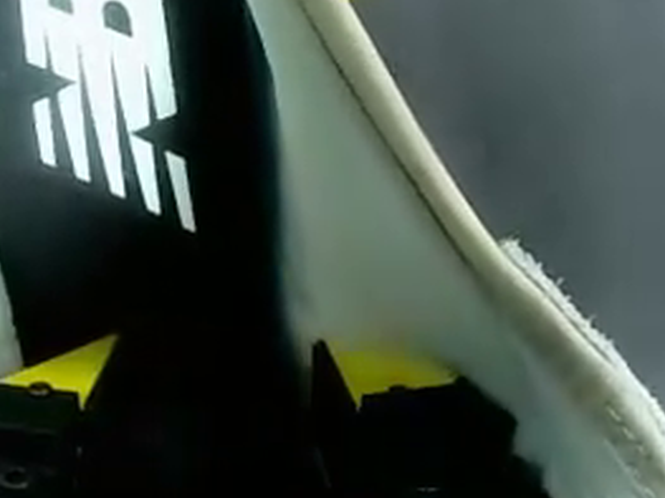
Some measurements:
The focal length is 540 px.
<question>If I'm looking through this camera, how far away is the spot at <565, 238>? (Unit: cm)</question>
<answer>Somewhere near 14.1 centimeters.</answer>
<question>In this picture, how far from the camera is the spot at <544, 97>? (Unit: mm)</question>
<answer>About 135 millimeters.</answer>
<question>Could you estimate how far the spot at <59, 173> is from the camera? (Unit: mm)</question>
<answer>The depth is 102 millimeters.</answer>
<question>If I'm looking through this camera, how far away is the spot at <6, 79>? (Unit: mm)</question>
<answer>I'd say 93 millimeters.</answer>
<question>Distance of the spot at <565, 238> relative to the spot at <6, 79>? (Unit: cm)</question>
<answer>Around 14.7 centimeters.</answer>
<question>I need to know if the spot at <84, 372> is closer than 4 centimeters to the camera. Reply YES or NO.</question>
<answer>NO</answer>
